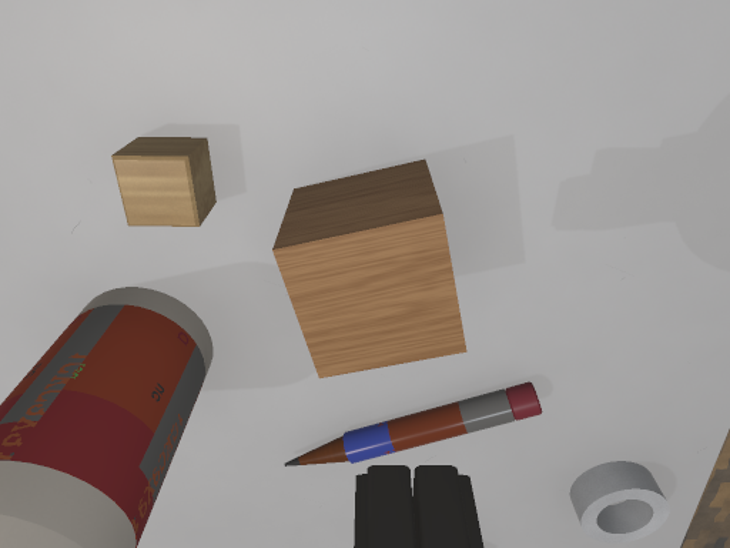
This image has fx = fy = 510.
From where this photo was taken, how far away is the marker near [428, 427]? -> Roughly 26.7 cm.
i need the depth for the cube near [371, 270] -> I'd say 17.2 cm.
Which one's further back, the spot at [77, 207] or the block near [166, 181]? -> It's the spot at [77, 207].
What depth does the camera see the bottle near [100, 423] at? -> I'd estimate 17.7 cm.
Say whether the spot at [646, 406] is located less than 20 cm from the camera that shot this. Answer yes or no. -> no
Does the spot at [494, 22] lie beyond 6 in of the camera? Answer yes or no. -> yes
